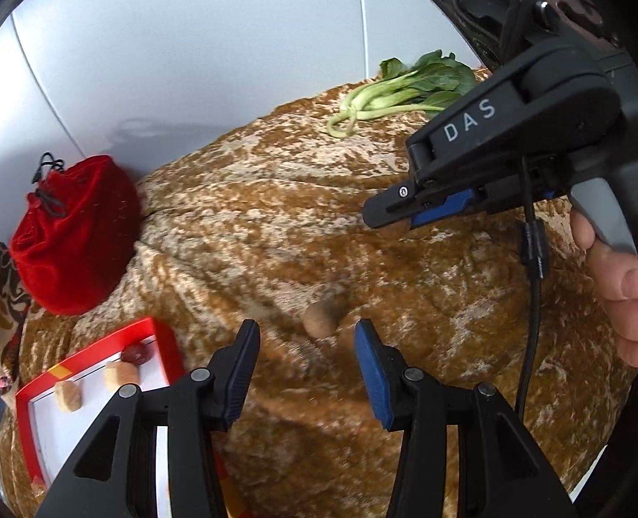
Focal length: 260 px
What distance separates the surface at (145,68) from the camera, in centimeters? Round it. 17 cm
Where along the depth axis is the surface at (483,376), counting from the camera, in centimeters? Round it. 12 cm
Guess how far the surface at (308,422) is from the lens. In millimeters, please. 125 mm
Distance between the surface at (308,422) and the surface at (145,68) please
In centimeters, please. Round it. 35 cm
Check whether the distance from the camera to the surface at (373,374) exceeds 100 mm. no
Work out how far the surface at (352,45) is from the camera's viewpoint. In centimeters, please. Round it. 25 cm
